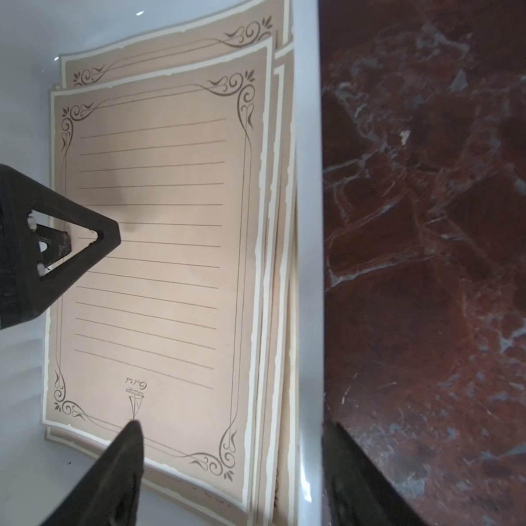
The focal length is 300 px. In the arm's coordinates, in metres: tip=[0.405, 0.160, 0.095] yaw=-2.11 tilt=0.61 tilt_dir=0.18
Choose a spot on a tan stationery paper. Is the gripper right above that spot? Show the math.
Tan stationery paper: at (157, 353)
Going straight down, the gripper lands at: (288, 361)
Error right in the picture ≈ -0.093 m
Error up in the picture ≈ -0.009 m (measured in the arm's xy plane; from this camera angle, the point appears above the landing spot)
Picture right, in the arm's axes = (cos(yaw), sin(yaw)) = (cos(-2.11), sin(-2.11)) = (-0.513, -0.858)
Picture up, in the arm's axes = (-sin(yaw), cos(yaw)) = (0.858, -0.513)
Move = error right · picture right + error up · picture up = -0.093 · (-0.513, -0.858) + (-0.009) · (0.858, -0.513) = (0.040, 0.084) m
Target = tip + move = (0.405, 0.160) + (0.040, 0.084) = (0.445, 0.244) m
Distance to move = √(0.040² + 0.084²) = 0.093 m
Lined up (within 0.02 m)? 0.093 ≥ 0.02, so no
